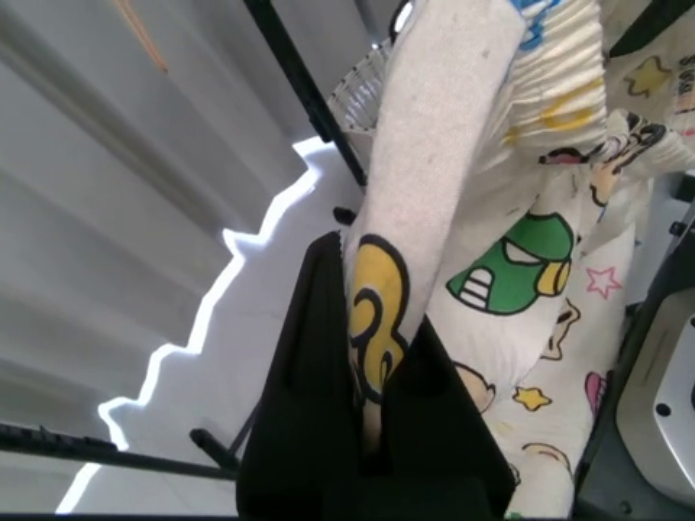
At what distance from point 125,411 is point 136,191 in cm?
58.8

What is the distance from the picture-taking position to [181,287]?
116.8 cm

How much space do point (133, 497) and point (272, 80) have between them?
3.595 feet

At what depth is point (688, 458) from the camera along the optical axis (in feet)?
0.915

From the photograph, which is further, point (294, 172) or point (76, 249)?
point (294, 172)

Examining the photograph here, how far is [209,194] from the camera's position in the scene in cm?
116.9

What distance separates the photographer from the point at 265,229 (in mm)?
1336

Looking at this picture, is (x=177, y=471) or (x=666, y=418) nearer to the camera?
(x=666, y=418)

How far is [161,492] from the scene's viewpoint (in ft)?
3.598

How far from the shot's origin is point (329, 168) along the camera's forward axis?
4.597 ft

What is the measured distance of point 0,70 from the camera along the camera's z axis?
0.715 m

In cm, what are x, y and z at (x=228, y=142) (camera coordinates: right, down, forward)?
(-30.0, -29.4, 114.9)

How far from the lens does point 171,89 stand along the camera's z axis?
3.195 ft

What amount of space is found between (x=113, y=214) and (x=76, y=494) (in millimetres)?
726

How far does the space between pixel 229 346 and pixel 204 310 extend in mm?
122

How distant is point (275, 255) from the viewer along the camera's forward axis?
131.9 cm

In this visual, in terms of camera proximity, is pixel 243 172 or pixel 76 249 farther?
pixel 243 172

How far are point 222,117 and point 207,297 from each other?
478mm

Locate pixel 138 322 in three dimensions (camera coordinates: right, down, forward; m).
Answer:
(-0.512, 0.152, 1.099)

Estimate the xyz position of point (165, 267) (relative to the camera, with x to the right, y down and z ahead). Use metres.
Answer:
(-0.446, 0.017, 1.110)

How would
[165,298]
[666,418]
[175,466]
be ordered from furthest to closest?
1. [165,298]
2. [175,466]
3. [666,418]

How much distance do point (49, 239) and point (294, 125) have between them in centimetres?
68.1

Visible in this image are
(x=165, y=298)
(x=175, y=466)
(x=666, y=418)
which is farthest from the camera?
(x=165, y=298)
